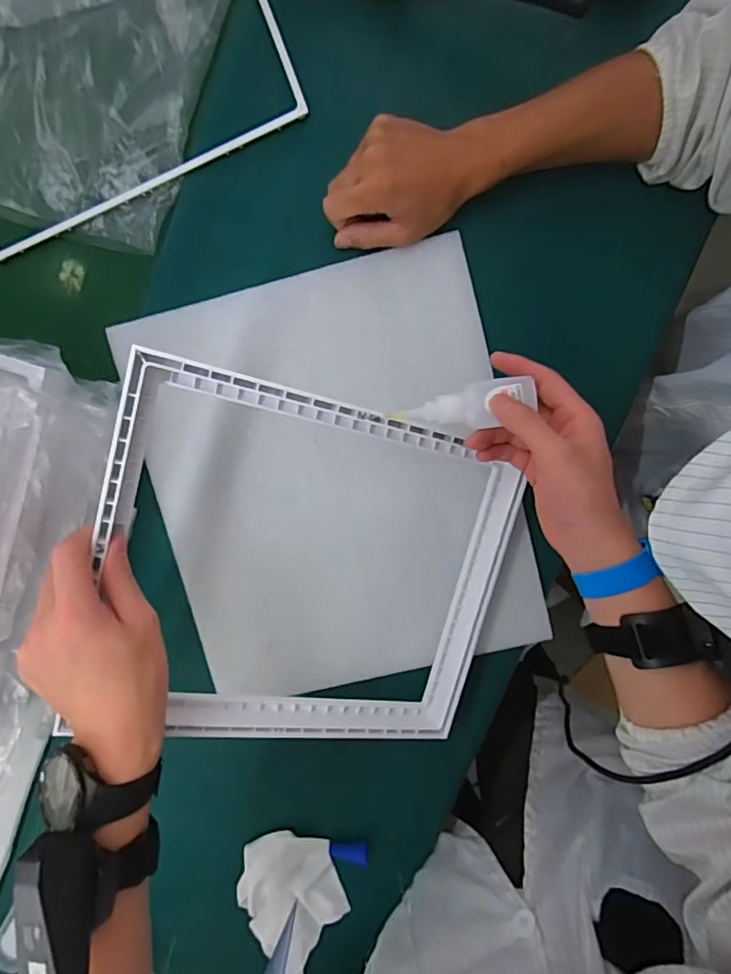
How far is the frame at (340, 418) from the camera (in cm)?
41.9
